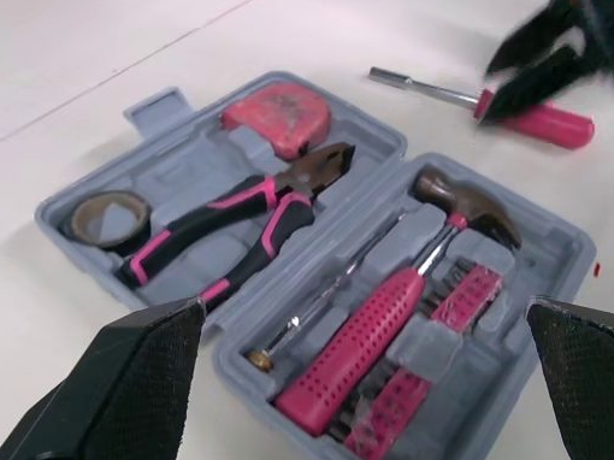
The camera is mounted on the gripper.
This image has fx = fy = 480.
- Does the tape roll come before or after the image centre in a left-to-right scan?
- Before.
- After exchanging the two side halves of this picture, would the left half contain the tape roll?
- No.
